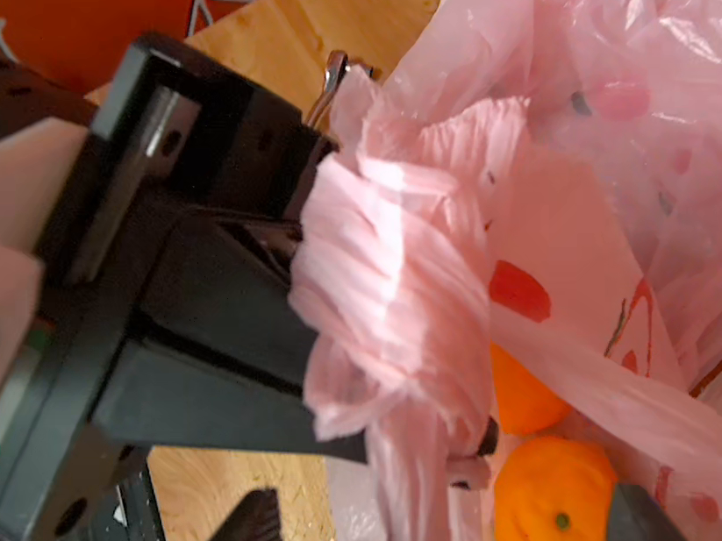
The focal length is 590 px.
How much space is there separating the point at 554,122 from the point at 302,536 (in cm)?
33.3

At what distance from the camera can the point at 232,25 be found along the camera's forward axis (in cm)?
63.7

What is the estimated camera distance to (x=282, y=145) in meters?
0.158

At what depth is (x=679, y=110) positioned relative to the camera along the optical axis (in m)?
0.407

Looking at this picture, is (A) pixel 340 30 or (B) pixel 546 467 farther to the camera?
(A) pixel 340 30

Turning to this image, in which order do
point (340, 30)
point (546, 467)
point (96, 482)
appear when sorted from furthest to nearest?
point (340, 30) → point (546, 467) → point (96, 482)

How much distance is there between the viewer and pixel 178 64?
0.132m

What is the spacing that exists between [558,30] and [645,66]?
0.241 ft

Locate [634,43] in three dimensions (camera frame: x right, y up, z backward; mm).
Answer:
(217, 167, -423)

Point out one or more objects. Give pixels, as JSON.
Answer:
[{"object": "pink bag", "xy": [580, 255]}]

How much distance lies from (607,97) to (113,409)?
42.5 centimetres

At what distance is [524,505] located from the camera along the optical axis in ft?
1.057

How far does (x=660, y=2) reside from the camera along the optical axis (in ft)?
1.382

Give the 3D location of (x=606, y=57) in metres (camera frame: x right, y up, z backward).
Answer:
(0.198, 0.159, -0.434)

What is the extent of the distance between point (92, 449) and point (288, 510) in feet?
0.984

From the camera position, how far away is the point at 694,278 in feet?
1.176

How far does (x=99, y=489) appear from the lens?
0.145m
